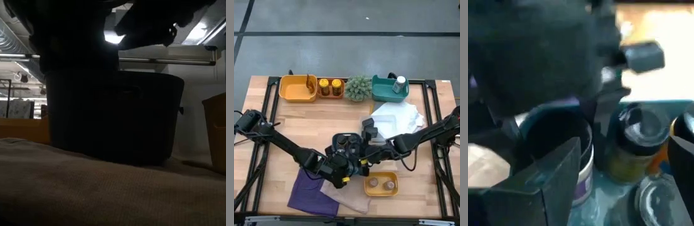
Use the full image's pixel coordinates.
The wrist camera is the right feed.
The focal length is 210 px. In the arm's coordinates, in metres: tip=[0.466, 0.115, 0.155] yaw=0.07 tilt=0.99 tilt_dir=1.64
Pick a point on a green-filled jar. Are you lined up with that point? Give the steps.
Green-filled jar: pixel (637, 141)
Where the gripper would land, going straight down: (612, 208)
Gap right in the image ≈ 0.015 m
Gap up in the image ≈ 0.027 m
Image right, in the arm's axes = (cos(yaw), sin(yaw)) = (cos(0.07), sin(0.07)) = (0.998, 0.070)
Image up, in the arm's axes = (-sin(yaw), cos(yaw)) = (-0.070, 0.998)
Move = gap right × image right + gap up × image up = 0.015 × (0.998, 0.070) + 0.027 × (-0.070, 0.998) = (0.013, 0.028) m
Target = tip + move = (0.466, 0.115) + (0.013, 0.028) = (0.479, 0.143) m
Length of the move = √(0.013² + 0.028²) = 0.031 m
Lined up (within 0.02 m)? 0.031 ≥ 0.02, so no
